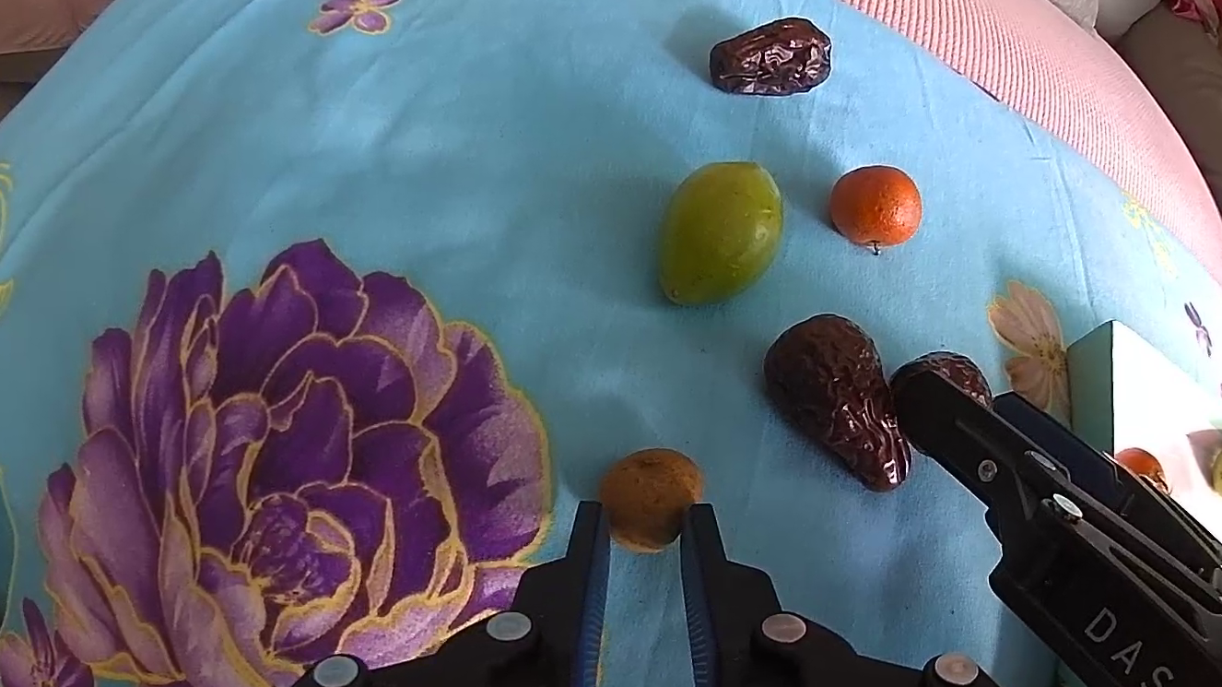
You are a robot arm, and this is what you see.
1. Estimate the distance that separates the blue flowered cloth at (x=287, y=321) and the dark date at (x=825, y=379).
5.9 inches
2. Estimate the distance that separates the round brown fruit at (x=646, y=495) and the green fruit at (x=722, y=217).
3.2 inches
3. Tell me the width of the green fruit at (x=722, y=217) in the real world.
1.4 inches
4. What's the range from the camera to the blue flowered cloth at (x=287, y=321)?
5.4 inches
